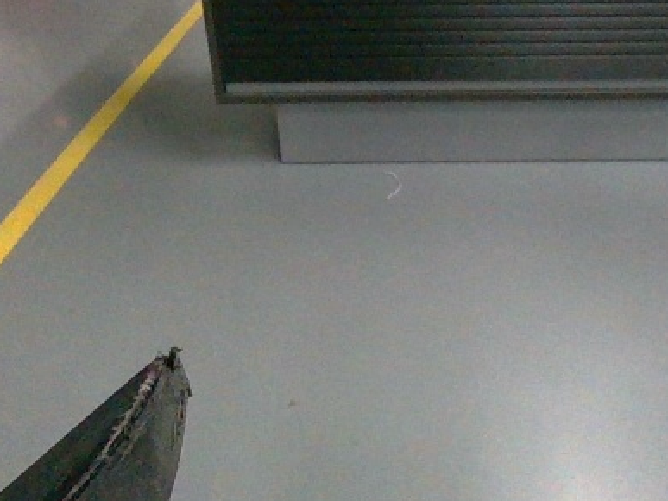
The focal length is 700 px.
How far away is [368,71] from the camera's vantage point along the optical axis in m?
1.158

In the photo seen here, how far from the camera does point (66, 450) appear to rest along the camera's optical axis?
0.085m

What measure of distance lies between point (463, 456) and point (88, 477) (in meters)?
0.735

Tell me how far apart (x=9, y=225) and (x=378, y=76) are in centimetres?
65.7

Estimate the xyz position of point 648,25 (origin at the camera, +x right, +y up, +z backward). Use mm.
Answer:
(514, 370, -1072)

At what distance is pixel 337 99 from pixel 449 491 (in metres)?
0.689

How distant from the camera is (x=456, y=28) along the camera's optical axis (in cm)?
110.1

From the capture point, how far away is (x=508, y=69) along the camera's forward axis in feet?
3.719

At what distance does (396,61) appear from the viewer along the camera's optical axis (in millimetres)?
1142

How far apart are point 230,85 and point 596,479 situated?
0.844m

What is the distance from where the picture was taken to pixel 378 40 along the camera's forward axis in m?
1.124

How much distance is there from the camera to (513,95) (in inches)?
45.50

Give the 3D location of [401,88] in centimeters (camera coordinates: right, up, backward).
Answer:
(11.6, 27.7, -116.7)

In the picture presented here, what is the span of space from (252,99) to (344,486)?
0.691m

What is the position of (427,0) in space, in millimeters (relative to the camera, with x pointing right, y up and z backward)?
(149, 402, -1082)

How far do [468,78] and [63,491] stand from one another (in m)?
1.148

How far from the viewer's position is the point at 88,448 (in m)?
0.083

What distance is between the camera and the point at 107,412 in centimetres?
9.1
